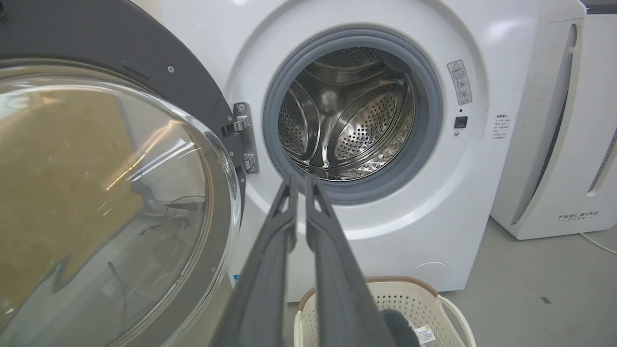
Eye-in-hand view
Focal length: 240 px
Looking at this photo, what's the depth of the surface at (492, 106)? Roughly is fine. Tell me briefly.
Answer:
Depth: 41 centimetres.
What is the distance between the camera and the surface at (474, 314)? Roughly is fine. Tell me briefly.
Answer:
57 centimetres.
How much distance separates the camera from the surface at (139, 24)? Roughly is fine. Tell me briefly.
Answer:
About 24 centimetres from the camera.
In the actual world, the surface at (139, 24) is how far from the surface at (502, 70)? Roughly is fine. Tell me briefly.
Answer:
About 53 centimetres apart.
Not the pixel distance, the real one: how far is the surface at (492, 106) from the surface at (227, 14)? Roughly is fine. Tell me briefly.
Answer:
Estimated: 47 centimetres.
